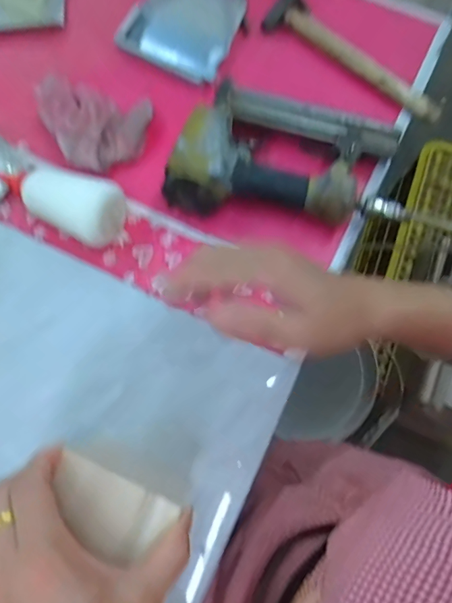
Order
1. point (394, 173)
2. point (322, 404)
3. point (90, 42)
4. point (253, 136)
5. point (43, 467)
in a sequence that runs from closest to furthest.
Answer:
point (43, 467)
point (253, 136)
point (90, 42)
point (322, 404)
point (394, 173)

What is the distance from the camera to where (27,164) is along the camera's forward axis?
0.474 metres

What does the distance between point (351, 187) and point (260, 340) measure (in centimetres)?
22.8

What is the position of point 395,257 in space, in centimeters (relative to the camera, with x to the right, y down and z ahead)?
(32.8, -8.4, 79.1)

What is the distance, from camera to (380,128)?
44.9 centimetres

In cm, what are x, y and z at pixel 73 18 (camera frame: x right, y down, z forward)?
(-19.7, -36.5, 52.8)

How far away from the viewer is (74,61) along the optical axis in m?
0.525

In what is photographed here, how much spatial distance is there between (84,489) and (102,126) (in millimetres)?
373

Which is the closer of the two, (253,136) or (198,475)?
(198,475)

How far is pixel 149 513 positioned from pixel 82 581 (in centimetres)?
5.4

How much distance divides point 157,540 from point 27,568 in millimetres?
75

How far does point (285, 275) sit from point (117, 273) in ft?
0.745

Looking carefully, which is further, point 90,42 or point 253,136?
point 90,42

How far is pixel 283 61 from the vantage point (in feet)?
1.685

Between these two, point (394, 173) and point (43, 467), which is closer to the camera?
point (43, 467)

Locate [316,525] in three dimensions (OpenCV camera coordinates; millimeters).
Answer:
(81, 203, 370)

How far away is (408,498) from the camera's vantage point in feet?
0.827

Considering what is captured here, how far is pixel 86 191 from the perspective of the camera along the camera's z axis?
40.4cm

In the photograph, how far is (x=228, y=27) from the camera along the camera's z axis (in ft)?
1.668

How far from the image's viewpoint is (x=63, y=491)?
0.257m

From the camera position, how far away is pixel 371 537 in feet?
0.825

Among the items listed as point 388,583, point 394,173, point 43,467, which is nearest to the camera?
point 388,583

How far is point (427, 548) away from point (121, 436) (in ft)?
0.858
